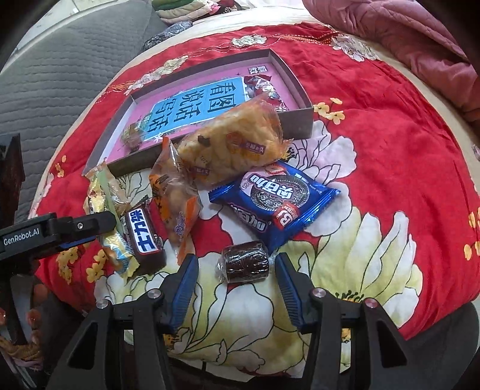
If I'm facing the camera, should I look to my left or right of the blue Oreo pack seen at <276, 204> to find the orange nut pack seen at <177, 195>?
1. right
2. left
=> 1. right
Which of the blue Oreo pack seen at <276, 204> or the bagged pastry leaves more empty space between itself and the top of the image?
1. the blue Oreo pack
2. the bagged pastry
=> 1. the blue Oreo pack
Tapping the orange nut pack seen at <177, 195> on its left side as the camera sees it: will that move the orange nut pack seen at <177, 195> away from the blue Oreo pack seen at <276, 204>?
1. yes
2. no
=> 2. no
